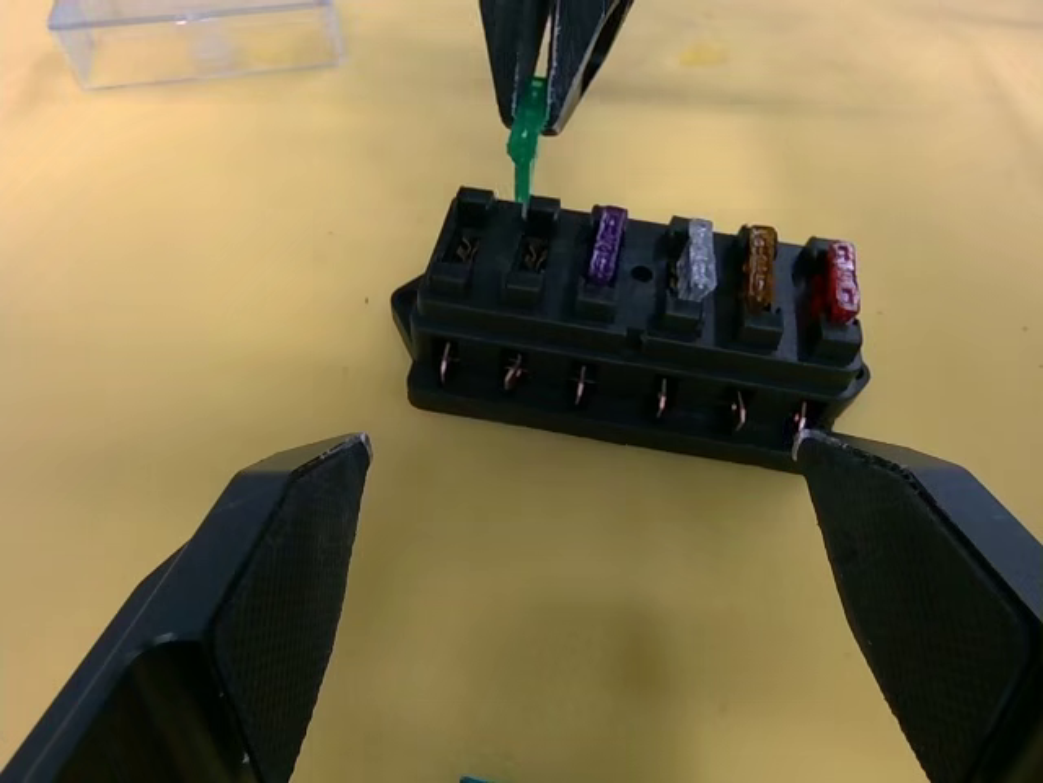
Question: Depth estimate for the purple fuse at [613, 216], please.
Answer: 134 millimeters

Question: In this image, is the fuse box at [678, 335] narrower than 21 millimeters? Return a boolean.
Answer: false

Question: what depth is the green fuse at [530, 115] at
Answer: 111 millimeters

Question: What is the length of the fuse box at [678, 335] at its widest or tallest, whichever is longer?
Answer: 102 millimeters

